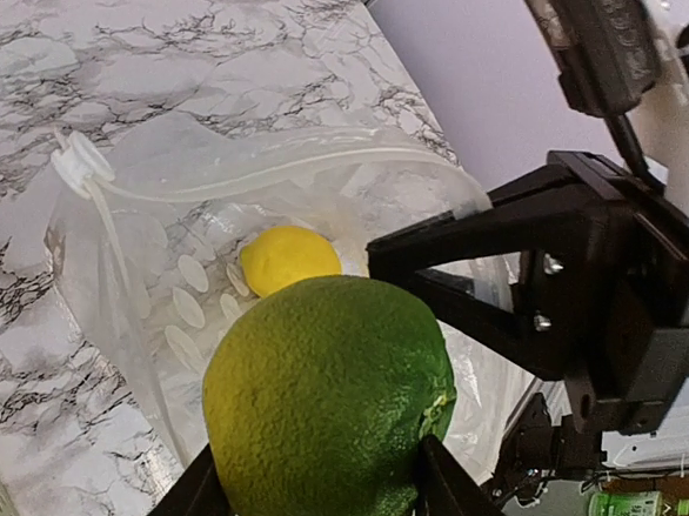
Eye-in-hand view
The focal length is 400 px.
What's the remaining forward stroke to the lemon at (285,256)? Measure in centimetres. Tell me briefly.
The along-axis distance from the fingertips to the lemon at (285,256) works out to 20.7 cm.
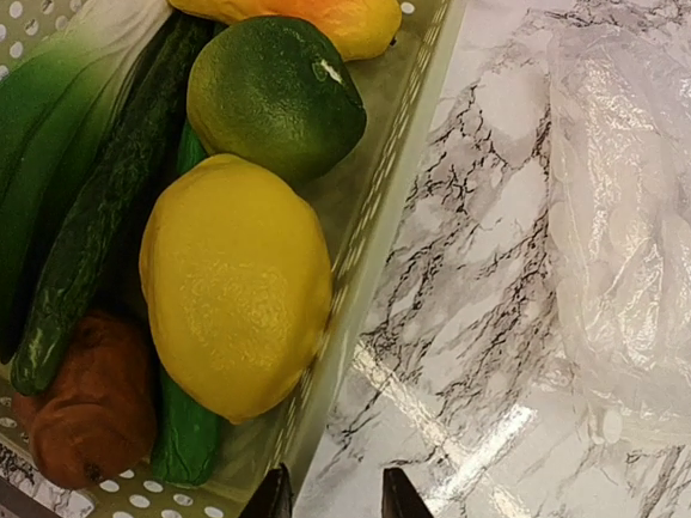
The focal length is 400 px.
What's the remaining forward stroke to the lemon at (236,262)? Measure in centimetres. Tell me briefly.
The along-axis distance from the fingertips to the lemon at (236,262) works out to 3.9 cm.
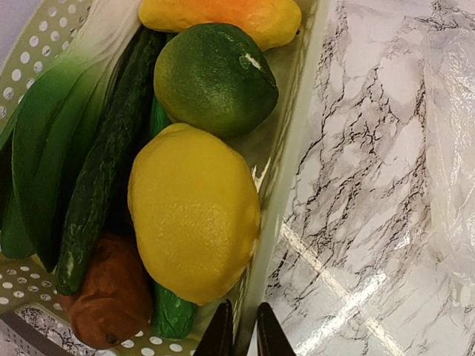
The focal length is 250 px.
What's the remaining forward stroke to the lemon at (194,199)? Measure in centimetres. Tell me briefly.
The along-axis distance from the fingertips to the lemon at (194,199) works out to 2.1 cm.
